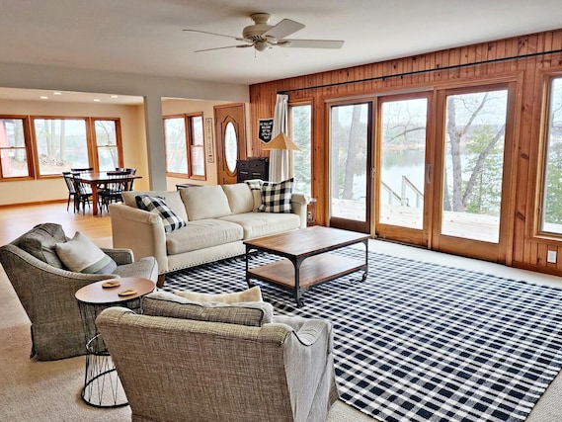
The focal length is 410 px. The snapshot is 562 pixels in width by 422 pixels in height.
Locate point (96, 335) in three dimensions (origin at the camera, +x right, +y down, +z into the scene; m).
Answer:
(-1.18, 0.79, 2.65)

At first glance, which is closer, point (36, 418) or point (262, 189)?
point (36, 418)

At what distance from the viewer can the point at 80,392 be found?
7.51ft

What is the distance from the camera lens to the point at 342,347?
2.77 m

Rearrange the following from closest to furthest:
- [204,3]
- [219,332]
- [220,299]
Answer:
[219,332]
[220,299]
[204,3]

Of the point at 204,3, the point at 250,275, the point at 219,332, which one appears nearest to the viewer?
the point at 219,332

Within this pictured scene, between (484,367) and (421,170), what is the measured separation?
319 centimetres

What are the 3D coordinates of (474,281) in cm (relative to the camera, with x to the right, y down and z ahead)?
(188, 68, 402)

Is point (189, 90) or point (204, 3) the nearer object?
point (204, 3)

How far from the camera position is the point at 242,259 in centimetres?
501

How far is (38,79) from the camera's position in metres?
5.23

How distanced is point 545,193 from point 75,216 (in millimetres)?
7693

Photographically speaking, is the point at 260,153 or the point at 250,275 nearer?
the point at 250,275

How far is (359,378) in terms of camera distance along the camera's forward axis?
2406mm

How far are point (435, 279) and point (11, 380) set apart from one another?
3.53 meters

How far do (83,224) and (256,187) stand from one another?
3483 millimetres

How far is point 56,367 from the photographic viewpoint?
8.36 feet

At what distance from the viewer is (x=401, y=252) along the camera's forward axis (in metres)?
5.11

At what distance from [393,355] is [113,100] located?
9.13 metres

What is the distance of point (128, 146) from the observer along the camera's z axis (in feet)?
36.3

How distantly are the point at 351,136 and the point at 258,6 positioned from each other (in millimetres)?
3110

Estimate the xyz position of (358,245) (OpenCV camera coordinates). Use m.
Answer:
(1.01, 0.45, 5.41)

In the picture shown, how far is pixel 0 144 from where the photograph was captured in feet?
30.3
